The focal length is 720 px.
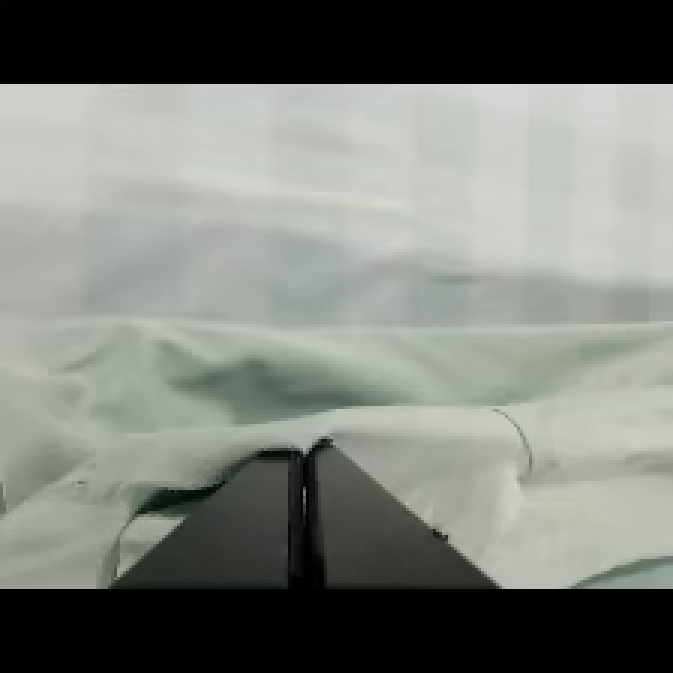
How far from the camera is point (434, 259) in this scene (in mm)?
359

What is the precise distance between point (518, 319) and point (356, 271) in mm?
110

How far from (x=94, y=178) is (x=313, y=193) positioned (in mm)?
97

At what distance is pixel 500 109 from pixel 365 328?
14.6 cm

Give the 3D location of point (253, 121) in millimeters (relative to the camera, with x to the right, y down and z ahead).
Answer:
(-25, -96, 305)

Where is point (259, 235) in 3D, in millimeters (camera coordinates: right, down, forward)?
(-23, -48, 307)

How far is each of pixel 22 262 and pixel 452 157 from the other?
0.704ft

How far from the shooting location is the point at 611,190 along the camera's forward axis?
1.415 ft

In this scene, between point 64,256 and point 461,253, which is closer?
point 64,256

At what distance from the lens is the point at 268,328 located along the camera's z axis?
310 millimetres

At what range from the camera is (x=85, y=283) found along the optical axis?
26.8 centimetres

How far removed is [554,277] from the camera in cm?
40.7

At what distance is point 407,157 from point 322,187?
0.171ft

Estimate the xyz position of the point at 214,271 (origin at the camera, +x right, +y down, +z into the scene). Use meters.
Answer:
(-0.040, -0.031, 0.296)

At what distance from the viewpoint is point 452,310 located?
0.37m

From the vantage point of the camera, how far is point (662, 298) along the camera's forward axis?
463 millimetres

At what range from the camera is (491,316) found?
1.250ft

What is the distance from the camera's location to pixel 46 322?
10.32 inches

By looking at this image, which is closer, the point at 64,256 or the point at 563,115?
the point at 64,256

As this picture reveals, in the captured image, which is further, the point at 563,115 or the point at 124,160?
the point at 563,115

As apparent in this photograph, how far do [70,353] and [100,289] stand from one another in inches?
1.02
